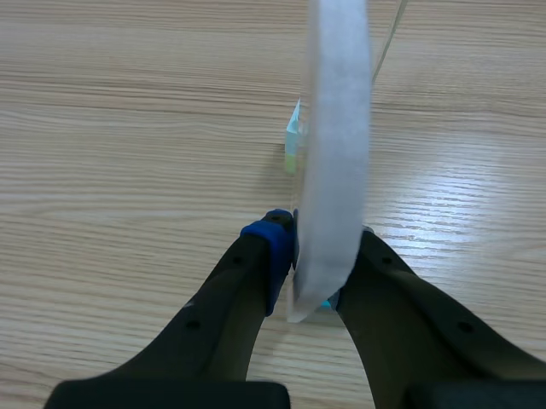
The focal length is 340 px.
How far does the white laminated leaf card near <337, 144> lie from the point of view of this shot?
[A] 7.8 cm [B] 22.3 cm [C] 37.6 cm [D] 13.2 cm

A

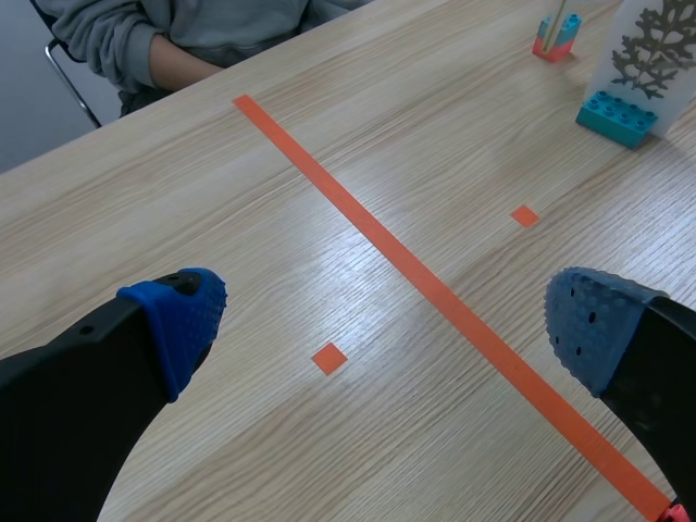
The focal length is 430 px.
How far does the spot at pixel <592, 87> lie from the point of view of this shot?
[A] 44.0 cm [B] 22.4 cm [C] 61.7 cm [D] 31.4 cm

A

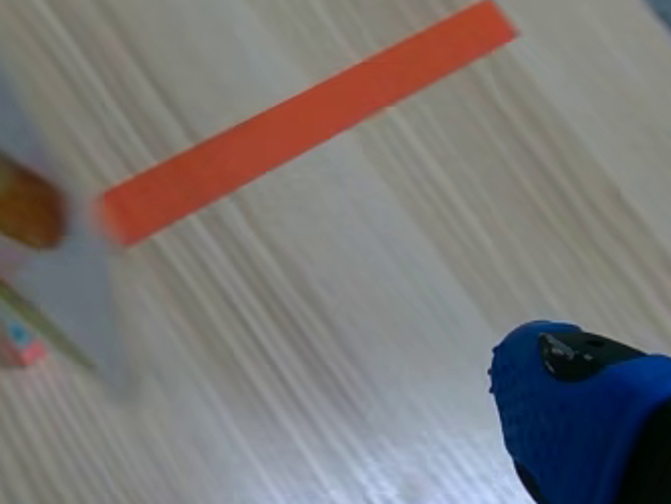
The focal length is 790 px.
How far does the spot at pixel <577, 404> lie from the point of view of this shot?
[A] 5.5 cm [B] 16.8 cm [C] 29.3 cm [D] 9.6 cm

D

